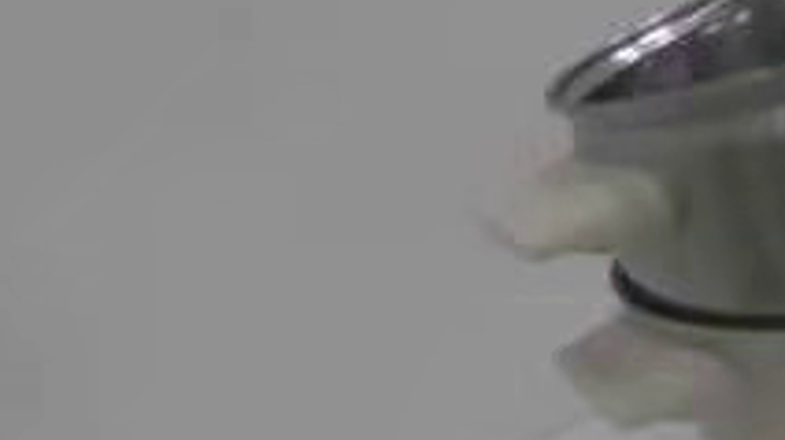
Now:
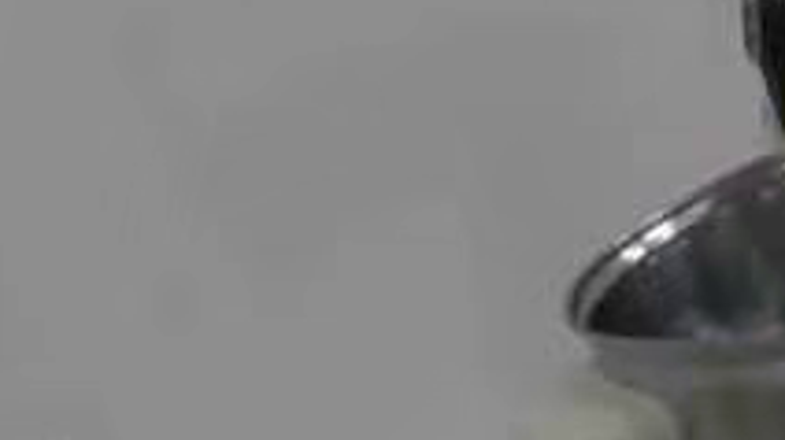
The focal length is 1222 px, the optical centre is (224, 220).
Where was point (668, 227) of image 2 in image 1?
[666, 31]
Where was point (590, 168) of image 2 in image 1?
[568, 8]
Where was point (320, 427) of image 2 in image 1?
[275, 270]
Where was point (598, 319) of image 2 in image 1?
[584, 103]
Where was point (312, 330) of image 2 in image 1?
[270, 168]
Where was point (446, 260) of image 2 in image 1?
[413, 100]
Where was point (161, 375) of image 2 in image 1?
[109, 209]
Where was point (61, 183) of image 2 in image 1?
out of view
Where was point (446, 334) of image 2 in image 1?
[410, 178]
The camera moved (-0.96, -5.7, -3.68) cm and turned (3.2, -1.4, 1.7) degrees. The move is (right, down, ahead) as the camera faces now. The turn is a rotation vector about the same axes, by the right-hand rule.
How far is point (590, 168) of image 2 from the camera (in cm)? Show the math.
Same point in image 1: (568, 8)
Lens distortion: small
With the camera's turn undone = (568, 8) rotated by (-3.2, 1.4, -1.7) degrees = (592, 66)
Parallax in y = 66 - 168 = -102 px
Pixels from centre = 66 - 220 = -154 px
Depth = (focal length · move down - pixels from centre · move ahead) / parallax = (1222 · (-5.7) - (-154) · (-3.68)) / (-102) = (-6965.4 - 566.72) / (-102) = -7532.12 / (-102) = 73.8 cm
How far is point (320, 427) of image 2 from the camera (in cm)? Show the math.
Same point in image 1: (275, 270)
Lens distortion: small
With the camera's turn undone = (275, 270) rotated by (-3.2, 1.4, -1.7) degrees = (308, 337)
Parallax in y = 337 - 427 = -90 px
Pixels from centre = 337 - 220 = 117 px
Depth = (focal length · move down - pixels from centre · move ahead) / parallax = (1222 · (-5.7) - 117 · (-3.68)) / (-90) = (-6965.4 - (-430.56)) / (-90) = -6534.84 / (-90) = 72.6 cm
